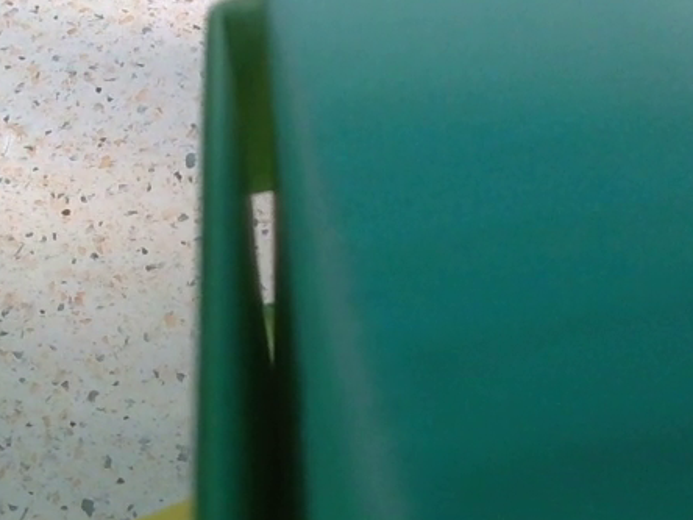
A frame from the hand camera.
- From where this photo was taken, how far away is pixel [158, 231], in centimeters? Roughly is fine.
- roughly 18 centimeters
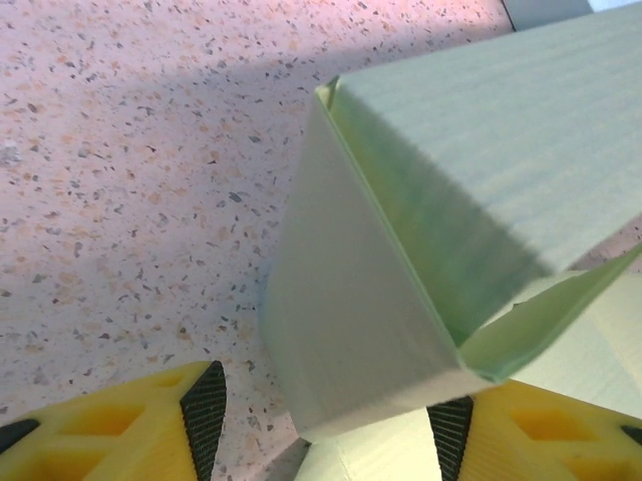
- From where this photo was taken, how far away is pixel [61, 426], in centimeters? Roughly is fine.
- roughly 6 centimeters
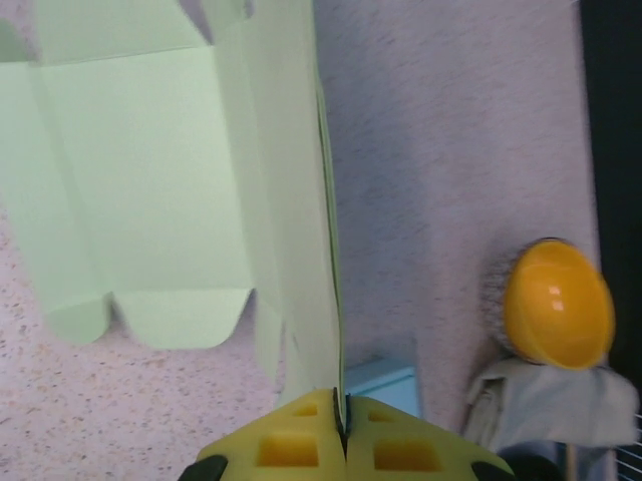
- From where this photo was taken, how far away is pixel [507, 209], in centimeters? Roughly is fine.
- roughly 42 centimeters
